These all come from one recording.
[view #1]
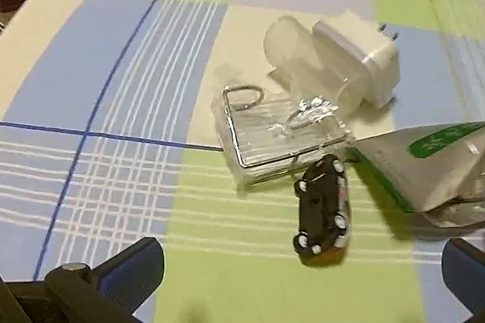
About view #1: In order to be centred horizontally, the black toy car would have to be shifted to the left.
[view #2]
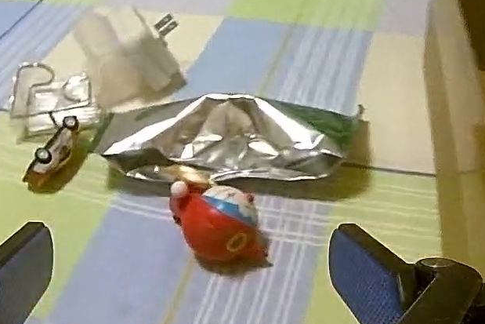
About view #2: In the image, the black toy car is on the left.
